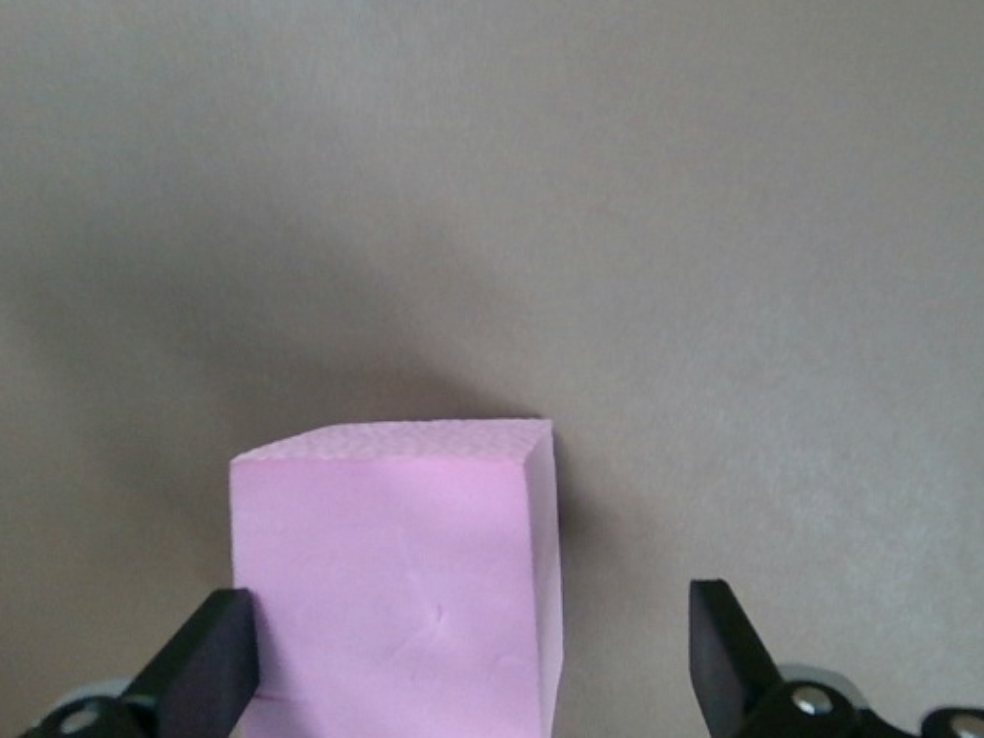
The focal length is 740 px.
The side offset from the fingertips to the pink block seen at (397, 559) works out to 14 millimetres left.
